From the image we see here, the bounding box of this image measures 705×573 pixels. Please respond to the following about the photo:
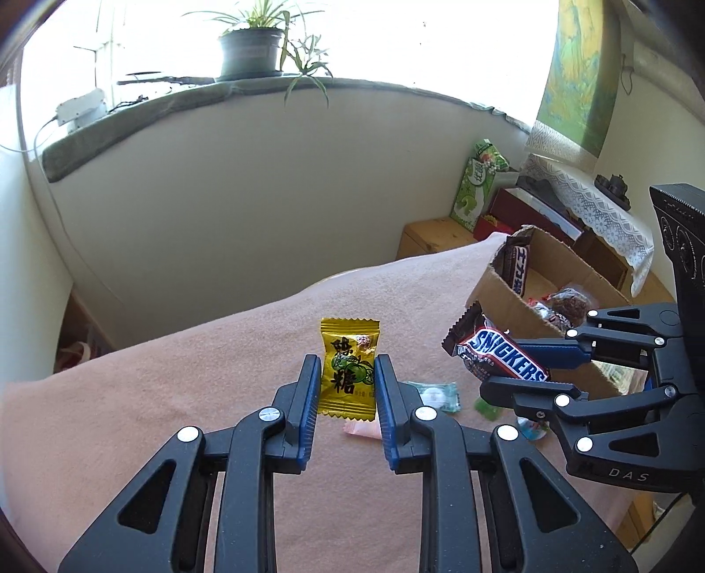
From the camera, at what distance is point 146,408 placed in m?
0.16

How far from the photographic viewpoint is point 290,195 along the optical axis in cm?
58.1

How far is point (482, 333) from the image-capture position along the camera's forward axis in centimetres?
14.2

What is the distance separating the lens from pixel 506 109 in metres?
0.67

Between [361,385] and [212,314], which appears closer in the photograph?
[361,385]

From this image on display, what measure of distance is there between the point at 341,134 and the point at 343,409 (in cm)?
58.4

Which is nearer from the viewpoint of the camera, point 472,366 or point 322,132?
point 472,366

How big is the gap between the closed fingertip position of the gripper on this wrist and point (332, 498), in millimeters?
100

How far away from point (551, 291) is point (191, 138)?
0.64 metres

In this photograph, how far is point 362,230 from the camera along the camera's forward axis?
2.521 ft

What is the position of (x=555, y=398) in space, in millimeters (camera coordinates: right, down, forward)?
(98, 50, 93)

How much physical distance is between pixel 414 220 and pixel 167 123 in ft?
2.47

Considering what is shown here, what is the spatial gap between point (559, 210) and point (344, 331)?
112.8 cm

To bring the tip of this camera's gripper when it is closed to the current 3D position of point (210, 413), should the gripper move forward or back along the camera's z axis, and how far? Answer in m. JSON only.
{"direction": "forward", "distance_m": 0.039}

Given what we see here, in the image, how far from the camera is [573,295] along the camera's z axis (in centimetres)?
24.3

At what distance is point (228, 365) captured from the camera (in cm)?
19.9

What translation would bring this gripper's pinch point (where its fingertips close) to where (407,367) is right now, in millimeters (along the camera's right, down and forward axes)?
(50, 26, 83)

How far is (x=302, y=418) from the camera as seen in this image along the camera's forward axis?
8.0cm

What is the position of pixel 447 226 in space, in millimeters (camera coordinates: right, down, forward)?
(342, -229, 873)

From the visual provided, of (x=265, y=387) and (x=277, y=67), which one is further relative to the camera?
(x=277, y=67)

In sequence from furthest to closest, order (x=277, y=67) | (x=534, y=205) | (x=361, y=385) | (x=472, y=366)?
(x=534, y=205)
(x=277, y=67)
(x=472, y=366)
(x=361, y=385)

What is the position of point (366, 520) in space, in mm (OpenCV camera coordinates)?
(12, 147, 129)

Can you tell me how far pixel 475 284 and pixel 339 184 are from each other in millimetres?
450

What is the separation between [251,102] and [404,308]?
1.509 ft

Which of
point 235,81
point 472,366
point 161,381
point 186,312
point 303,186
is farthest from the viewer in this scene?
point 186,312

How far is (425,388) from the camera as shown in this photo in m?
0.20

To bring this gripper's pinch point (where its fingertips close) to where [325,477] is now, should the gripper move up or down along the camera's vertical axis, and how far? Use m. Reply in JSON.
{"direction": "down", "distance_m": 0.088}
